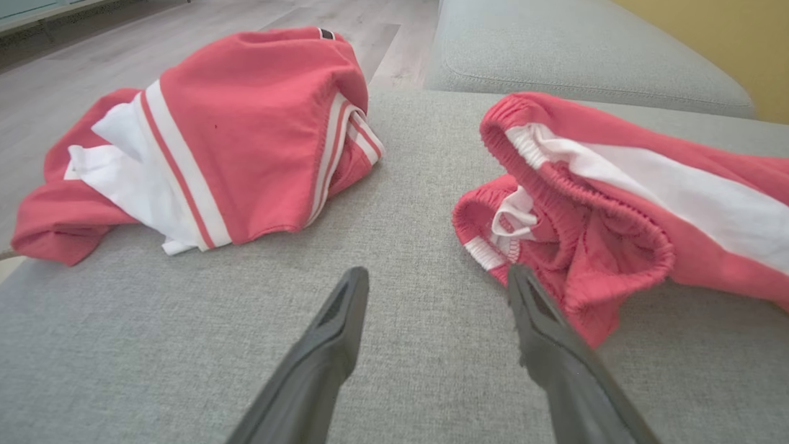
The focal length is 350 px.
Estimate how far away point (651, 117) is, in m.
0.353
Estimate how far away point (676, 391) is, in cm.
14.9
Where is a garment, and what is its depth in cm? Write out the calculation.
Position in the image: (213, 156)
Edge pixels: (171, 68), (208, 248)
Size in pixels = √((208 − 171)² + (248 − 68)²) = 184 px
Actual size ≈ 9.2 cm
Depth = focal length × actual size ÷ size in pixels = 350 × 9.2 ÷ 184 = 17.5 cm
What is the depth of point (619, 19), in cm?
78.2
